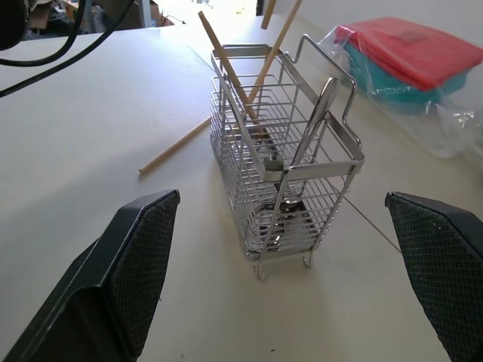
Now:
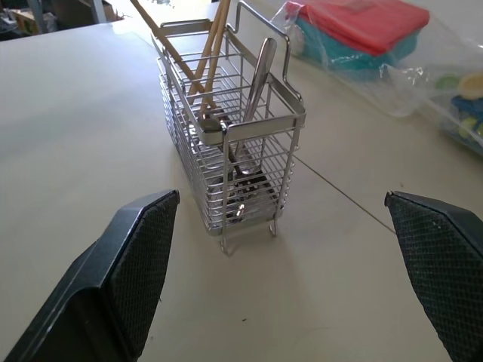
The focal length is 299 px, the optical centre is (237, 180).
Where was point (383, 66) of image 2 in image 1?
[430, 103]
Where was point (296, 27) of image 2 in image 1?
[344, 53]
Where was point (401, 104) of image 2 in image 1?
[445, 144]
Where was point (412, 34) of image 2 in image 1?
[463, 71]
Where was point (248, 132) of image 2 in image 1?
[306, 173]
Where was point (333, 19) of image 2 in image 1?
[383, 48]
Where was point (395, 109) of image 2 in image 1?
[437, 148]
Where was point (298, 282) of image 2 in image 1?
[329, 319]
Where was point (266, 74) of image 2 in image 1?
[325, 112]
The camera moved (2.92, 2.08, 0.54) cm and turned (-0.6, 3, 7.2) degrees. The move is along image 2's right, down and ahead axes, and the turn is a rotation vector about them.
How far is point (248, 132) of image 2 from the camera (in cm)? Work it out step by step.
Match in image 1: (306, 173)
Lens distortion: small
Without the rotation = (306, 173) rotated by (0.6, -3, -7.2) degrees = (288, 162)
Disparity in x = 288 - 248 = 40 px
Pixels from centre = 288 - 237 = 51 px
Depth = (focal length · move right - pixels from centre · move ahead) / disparity = (299 · 2.92 - 51 · 0.54) / 40 = (873.08 - 27.54) / 40 = 845.54 / 40 = 21.1 cm
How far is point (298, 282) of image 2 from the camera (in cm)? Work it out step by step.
Match in image 1: (329, 319)
Lens distortion: small
Without the rotation = (329, 319) rotated by (0.6, -3, -7.2) degrees = (328, 302)
Disparity in x = 328 - 298 = 30 px
Pixels from centre = 328 - 237 = 91 px
Depth = (focal length · move right - pixels from centre · move ahead) / disparity = (299 · 2.92 - 91 · 0.54) / 30 = (873.08 - 49.14) / 30 = 823.94 / 30 = 27.5 cm
